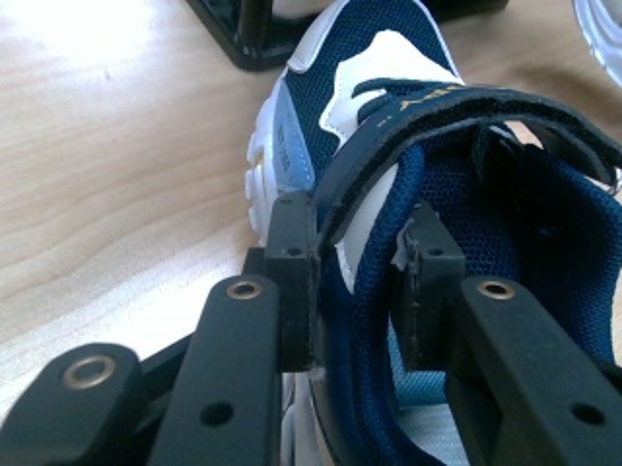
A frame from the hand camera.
Operator: What's the depth to the strap at (451, 107)?
1) 7.4 in
2) 3.6 in
Robot: 2
Operator: How much distance separates the camera from point (69, 146)?
1) 13.0 in
2) 21.4 in
3) 4.9 in
4) 8.0 in
Robot: 4
Operator: Please tell me the depth of point (558, 305) as seen from the camera.
1) 0.9 in
2) 2.0 in
3) 4.4 in
4) 0.4 in
Robot: 3
